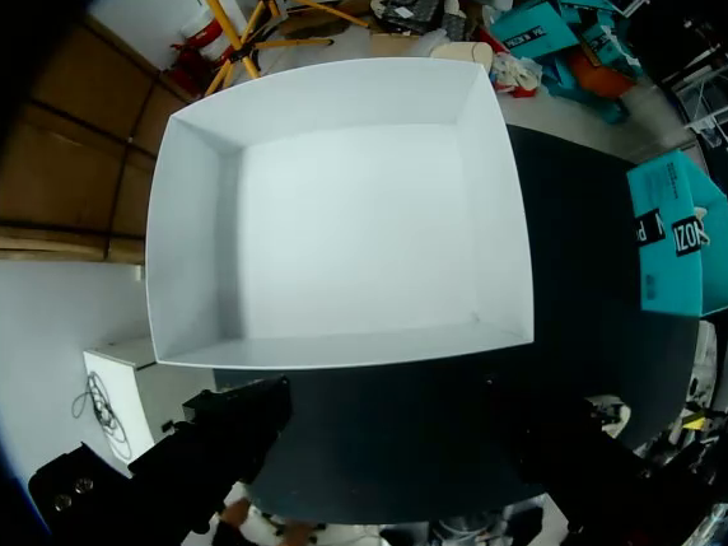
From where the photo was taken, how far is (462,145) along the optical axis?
327 millimetres

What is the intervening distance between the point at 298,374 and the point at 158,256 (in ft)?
0.785

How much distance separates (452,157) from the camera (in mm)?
344

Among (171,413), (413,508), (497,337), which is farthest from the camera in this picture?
(171,413)

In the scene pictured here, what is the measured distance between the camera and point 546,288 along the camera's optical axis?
0.328m

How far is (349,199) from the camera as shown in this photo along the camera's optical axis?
35.0cm

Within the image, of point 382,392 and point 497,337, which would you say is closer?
point 497,337

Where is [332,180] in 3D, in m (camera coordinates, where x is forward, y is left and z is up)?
(0.353, 0.044, 0.127)

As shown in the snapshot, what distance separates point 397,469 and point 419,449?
0.050m

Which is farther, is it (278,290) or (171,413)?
(171,413)

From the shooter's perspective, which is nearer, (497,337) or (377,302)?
(497,337)

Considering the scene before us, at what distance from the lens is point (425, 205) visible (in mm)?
344

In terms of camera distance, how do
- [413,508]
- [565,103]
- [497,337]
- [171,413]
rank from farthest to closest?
[565,103], [171,413], [413,508], [497,337]

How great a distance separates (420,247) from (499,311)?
0.131 metres

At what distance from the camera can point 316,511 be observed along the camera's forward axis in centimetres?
33.6

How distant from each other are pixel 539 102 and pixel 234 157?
5.387 ft

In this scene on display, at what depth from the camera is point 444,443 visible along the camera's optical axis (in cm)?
32.9

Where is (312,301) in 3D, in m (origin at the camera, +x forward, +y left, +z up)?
(0.349, 0.068, -0.036)

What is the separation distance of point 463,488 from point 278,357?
0.380 meters

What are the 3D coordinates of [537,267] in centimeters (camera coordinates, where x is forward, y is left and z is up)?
(33.0, -24.9, 1.0)

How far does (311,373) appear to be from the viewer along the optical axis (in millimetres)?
346

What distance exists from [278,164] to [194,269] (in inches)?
7.41

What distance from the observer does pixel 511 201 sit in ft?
0.705
